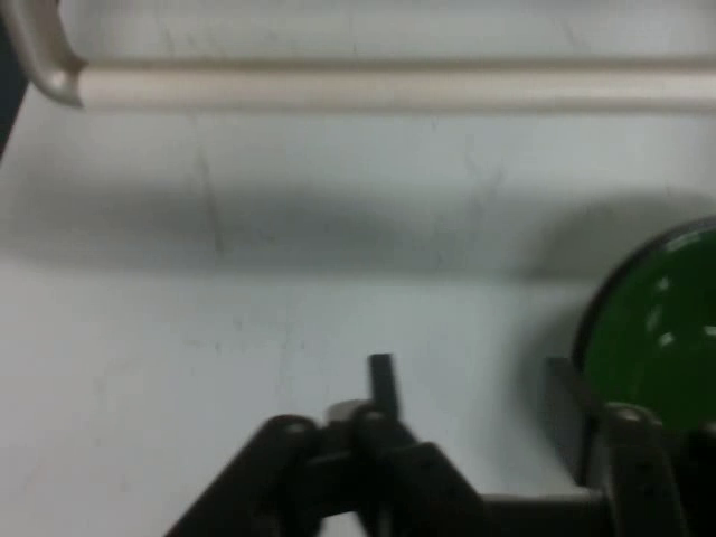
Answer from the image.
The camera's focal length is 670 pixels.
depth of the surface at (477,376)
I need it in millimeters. 332 mm.
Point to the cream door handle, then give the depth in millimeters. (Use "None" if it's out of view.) (392,85), 247 mm
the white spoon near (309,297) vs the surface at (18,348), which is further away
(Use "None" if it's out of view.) None
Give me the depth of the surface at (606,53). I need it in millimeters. 353 mm.
